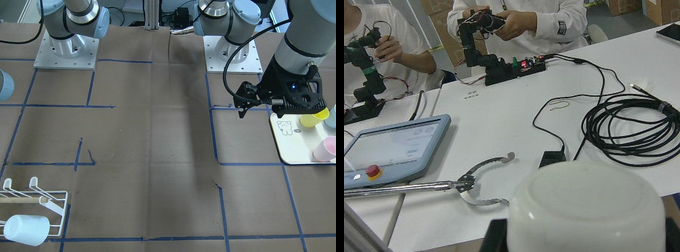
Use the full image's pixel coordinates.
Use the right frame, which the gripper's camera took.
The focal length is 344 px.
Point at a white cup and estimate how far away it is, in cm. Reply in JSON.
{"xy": [585, 218], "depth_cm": 11.2}
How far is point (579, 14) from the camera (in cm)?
139.3
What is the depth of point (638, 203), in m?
0.122
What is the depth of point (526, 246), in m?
0.117
